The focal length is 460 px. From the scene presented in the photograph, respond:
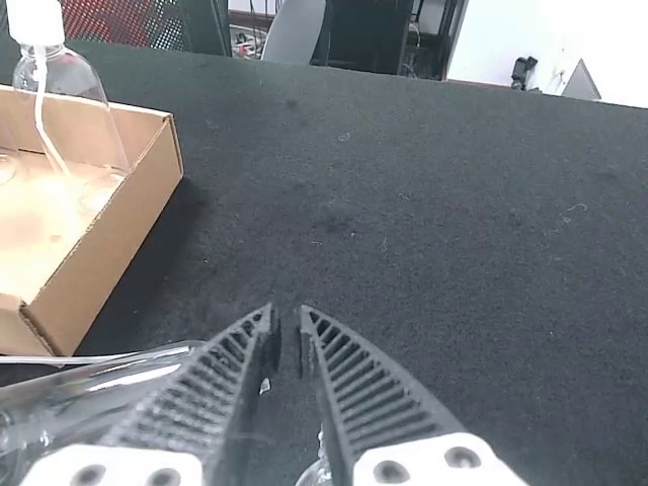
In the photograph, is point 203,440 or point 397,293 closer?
point 203,440

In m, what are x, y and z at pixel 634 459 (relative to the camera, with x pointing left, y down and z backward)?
(-0.140, 0.098, -0.201)

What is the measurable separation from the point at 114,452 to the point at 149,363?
154 millimetres

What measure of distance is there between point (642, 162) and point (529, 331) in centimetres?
18.1

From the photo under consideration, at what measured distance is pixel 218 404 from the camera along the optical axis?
91 mm

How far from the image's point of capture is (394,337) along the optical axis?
0.235 metres

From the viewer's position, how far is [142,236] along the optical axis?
0.882 feet

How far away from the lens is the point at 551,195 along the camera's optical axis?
0.302m

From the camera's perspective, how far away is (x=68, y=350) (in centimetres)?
22.2

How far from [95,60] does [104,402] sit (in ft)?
1.004

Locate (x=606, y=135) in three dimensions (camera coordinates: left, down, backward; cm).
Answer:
(-21.7, -7.7, -34.5)

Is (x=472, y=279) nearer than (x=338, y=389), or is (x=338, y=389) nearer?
(x=338, y=389)

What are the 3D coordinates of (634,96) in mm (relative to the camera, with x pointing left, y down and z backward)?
(-520, -232, -753)

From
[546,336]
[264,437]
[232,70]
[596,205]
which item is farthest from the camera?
[232,70]

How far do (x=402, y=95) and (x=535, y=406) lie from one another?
0.251 metres

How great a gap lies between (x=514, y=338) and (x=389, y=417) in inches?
6.79

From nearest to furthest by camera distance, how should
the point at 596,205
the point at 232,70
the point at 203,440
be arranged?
the point at 203,440, the point at 596,205, the point at 232,70

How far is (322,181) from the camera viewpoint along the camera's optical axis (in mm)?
306

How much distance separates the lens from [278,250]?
0.268 m

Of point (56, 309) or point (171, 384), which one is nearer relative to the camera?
point (171, 384)

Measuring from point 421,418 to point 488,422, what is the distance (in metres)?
0.144

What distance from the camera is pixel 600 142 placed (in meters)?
0.339

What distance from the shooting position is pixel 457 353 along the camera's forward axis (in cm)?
23.0
